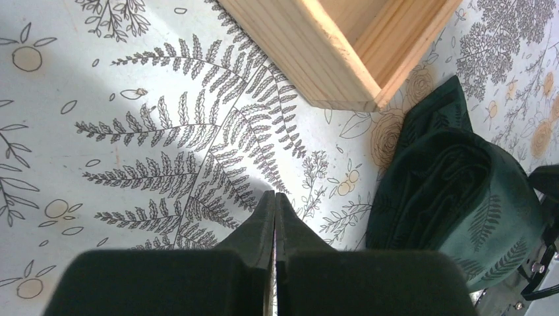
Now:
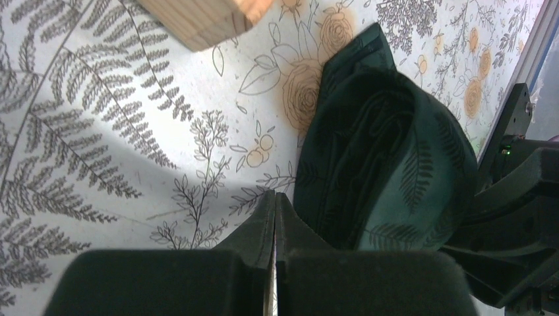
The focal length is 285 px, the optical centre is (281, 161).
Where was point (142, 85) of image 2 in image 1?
[276, 131]
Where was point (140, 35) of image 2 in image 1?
[280, 95]
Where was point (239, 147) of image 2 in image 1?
[334, 179]
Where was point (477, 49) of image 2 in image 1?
[551, 92]
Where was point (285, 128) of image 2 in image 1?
[369, 165]
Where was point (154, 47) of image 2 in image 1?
[287, 103]
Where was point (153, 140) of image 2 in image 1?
[277, 172]
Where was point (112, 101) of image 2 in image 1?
[256, 143]
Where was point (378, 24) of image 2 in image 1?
[456, 76]
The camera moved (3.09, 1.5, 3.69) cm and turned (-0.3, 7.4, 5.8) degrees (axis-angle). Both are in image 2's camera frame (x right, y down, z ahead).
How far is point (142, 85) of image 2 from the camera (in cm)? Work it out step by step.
Same point in image 1: (276, 131)
Lens distortion: small
Corrected for the turn = (276, 131) rotated by (0.3, -7.4, -5.8) degrees = (236, 132)
Parallax in x = 236 − 142 = 94 px
Pixels from centre = 236 − 281 = -45 px
Depth = (focal length × move right − pixels from centre × move ahead) ÷ parallax = (285 × 3.09 − (-45) × 3.69) ÷ 94 = (880.65 − (-166.05)) ÷ 94 = 1046.7 ÷ 94 = 11.1 cm
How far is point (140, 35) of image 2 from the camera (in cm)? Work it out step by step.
Same point in image 1: (280, 95)
Lens distortion: small
Corrected for the turn = (280, 95) rotated by (0.3, -7.4, -5.8) degrees = (236, 95)
Parallax in x = 236 − 140 = 96 px
Pixels from centre = 236 − 281 = -45 px
Depth = (focal length × move right − pixels from centre × move ahead) ÷ parallax = (285 × 3.09 − (-45) × 3.69) ÷ 96 = (880.65 − (-166.05)) ÷ 96 = 1046.7 ÷ 96 = 10.9 cm
